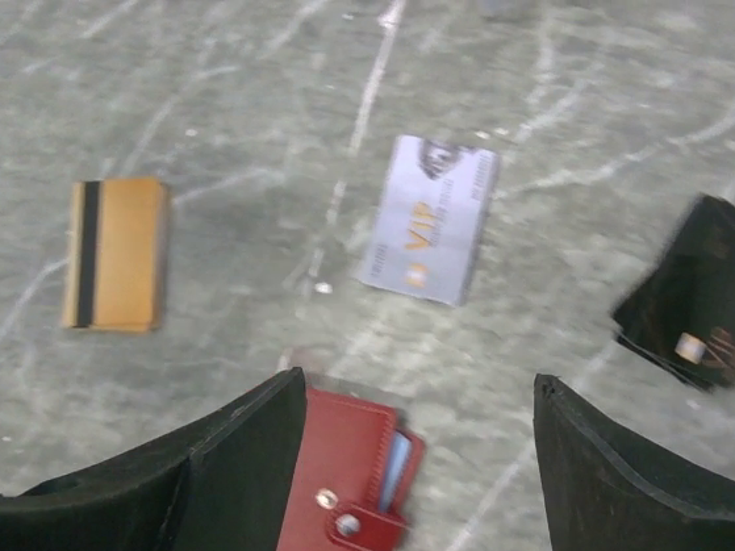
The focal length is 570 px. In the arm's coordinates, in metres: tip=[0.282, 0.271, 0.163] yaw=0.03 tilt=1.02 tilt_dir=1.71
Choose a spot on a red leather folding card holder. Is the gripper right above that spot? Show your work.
Red leather folding card holder: pixel (343, 529)
Spot straight below the gripper: (476, 389)
Error right in the picture ~ -0.062 m
Error up in the picture ~ -0.068 m
Picture right, in the arm's axes = (cos(yaw), sin(yaw)) = (cos(0.03), sin(0.03)) = (1.000, 0.030)
Picture up, in the arm's axes = (-sin(yaw), cos(yaw)) = (-0.030, 1.000)
Move = error right * picture right + error up * picture up = -0.062 * (1.000, 0.030) + (-0.068) * (-0.030, 1.000) = (-0.060, -0.070) m
Goal = tip + move = (0.282, 0.271) + (-0.060, -0.070) = (0.222, 0.201) m
Length of the move = sqrt((-0.060)**2 + (-0.070)**2) = 0.092 m
Lined up (within 0.02 m)? 0.092 >= 0.02, so no
